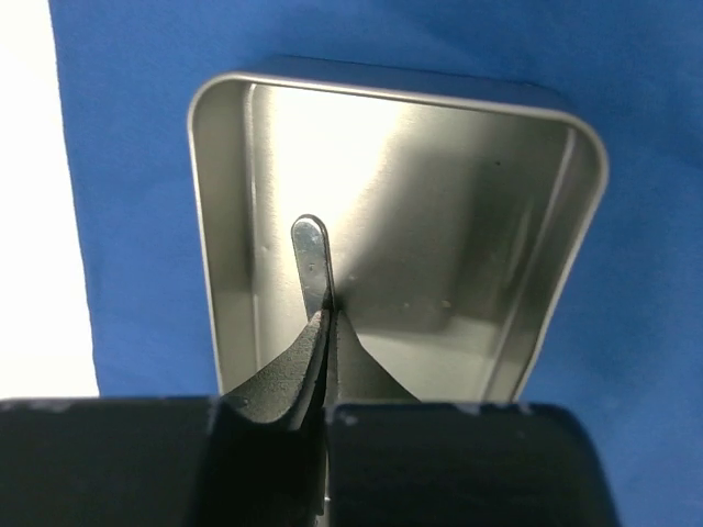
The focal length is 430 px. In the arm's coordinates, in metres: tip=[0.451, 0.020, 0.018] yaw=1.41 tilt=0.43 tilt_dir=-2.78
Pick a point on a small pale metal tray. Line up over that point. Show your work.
Small pale metal tray: pixel (453, 187)
Going straight down, the gripper lands at: (336, 314)
Offset right in the image: about 0.033 m
Offset up in the image: about 0.050 m
Image right, in the arm's axes = (cos(yaw), sin(yaw)) = (cos(1.41), sin(1.41)) = (0.160, 0.987)
Image up, in the arm's axes = (-sin(yaw), cos(yaw)) = (-0.987, 0.160)
Move = offset right * image right + offset up * image up = 0.033 * (0.160, 0.987) + 0.050 * (-0.987, 0.160) = (-0.044, 0.041) m
Goal = tip + move = (0.451, 0.020) + (-0.044, 0.041) = (0.407, 0.061) m
Distance to move = sqrt((-0.044)^2 + 0.041^2) = 0.060 m
Lined up to begin with (within 0.02 m)? 0.060 >= 0.02, so no
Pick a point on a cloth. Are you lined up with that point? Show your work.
Cloth: pixel (621, 362)
Going straight down, the gripper lands at: (336, 314)
Offset right in the image: about 0.092 m
Offset up in the image: about -0.003 m
Image right, in the arm's axes = (cos(yaw), sin(yaw)) = (cos(1.41), sin(1.41)) = (0.160, 0.987)
Image up, in the arm's axes = (-sin(yaw), cos(yaw)) = (-0.987, 0.160)
Move = offset right * image right + offset up * image up = 0.092 * (0.160, 0.987) + (-0.003) * (-0.987, 0.160) = (0.018, 0.090) m
Goal = tip + move = (0.451, 0.020) + (0.018, 0.090) = (0.469, 0.110) m
Distance to move = sqrt(0.018^2 + 0.090^2) = 0.092 m
Lined up (within 0.02 m)? 0.092 >= 0.02, so no
